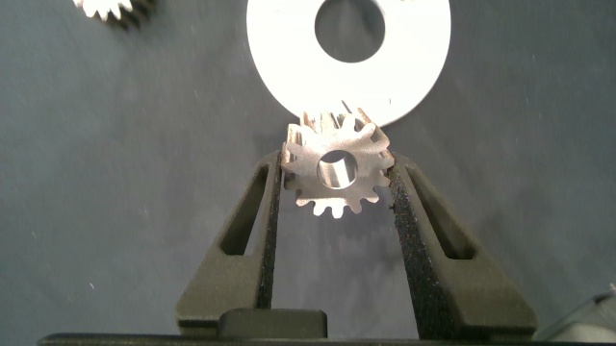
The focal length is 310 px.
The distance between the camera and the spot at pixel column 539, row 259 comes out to 25.0 cm.
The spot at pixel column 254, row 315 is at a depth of 6.1 cm.
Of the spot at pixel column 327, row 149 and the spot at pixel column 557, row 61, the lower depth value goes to the spot at pixel column 327, row 149.
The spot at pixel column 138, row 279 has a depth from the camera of 22.7 cm.
